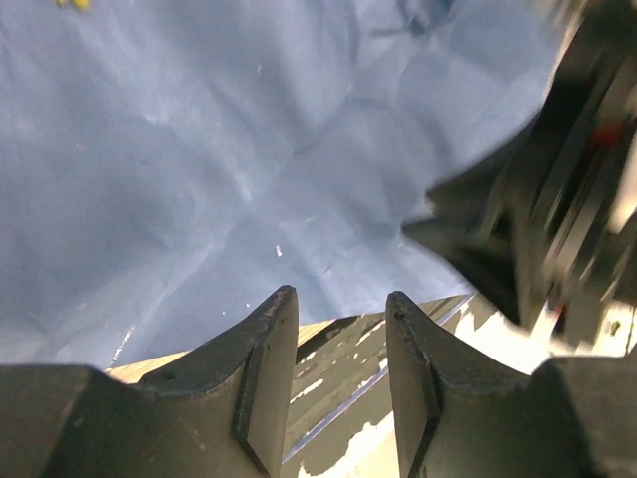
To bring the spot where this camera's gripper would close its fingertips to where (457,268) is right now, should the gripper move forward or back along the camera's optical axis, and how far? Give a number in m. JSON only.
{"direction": "forward", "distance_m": 0.055}

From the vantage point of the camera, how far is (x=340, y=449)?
0.310m

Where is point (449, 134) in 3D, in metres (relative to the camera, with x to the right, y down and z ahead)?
(0.085, -0.067, 0.273)

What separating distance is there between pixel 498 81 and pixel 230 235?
0.184 metres

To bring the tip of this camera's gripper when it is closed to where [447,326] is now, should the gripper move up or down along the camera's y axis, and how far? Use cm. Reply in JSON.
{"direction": "down", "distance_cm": 5.5}

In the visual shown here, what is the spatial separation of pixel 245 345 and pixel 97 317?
4.36 inches

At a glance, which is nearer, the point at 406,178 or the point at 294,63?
the point at 294,63

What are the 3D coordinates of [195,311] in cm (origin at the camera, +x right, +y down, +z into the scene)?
(-5.7, 3.4, 20.5)

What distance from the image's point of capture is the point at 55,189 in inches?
6.13

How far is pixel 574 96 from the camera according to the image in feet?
0.384

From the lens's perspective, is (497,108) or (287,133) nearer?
(287,133)

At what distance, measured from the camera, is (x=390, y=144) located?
0.254 metres

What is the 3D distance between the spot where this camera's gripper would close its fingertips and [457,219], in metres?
0.064

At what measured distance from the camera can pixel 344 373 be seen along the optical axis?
29.2 cm

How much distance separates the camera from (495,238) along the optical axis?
144mm

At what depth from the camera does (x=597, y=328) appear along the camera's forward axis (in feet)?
0.451

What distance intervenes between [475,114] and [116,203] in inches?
8.41

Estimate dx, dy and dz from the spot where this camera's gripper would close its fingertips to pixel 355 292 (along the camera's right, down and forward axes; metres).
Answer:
(0.016, 0.014, 0.119)

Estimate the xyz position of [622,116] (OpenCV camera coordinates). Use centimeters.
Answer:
(7.7, -3.1, 10.3)

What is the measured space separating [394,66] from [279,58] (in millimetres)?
74

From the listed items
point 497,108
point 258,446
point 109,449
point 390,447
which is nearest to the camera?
point 109,449

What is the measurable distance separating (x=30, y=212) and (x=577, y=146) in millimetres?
172

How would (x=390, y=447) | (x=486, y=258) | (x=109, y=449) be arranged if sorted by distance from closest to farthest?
(x=109, y=449)
(x=486, y=258)
(x=390, y=447)

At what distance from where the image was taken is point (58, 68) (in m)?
0.147

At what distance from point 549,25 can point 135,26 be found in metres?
0.201

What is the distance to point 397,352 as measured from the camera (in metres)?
0.104

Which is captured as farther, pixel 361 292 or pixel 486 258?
pixel 361 292
